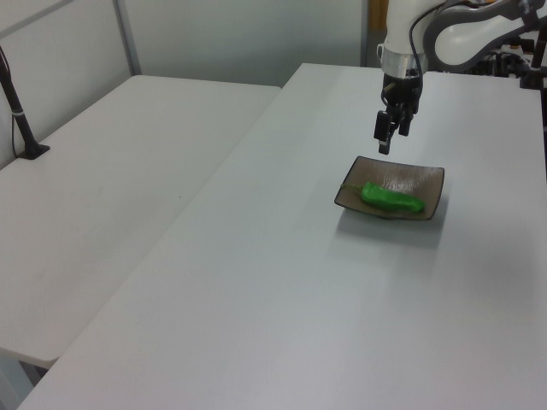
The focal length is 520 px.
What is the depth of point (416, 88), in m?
1.02
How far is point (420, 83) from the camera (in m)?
1.02
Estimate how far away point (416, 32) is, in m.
0.94
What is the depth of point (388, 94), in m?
1.04
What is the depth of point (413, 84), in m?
1.01
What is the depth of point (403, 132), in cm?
115.7
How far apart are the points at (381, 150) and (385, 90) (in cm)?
12.6
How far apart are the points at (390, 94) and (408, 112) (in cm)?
8.2
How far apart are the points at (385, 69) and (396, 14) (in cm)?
10.8
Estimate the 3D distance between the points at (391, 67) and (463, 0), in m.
0.17
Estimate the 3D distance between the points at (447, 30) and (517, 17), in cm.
10.3
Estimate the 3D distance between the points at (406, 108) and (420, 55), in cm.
13.4
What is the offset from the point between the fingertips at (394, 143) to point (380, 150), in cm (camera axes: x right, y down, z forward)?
-3.8, 2.1, -3.8
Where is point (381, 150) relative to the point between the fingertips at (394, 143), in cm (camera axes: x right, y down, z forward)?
-3.6, 2.1, -4.0
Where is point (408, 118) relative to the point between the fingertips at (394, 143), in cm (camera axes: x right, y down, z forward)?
2.9, -5.4, -0.2
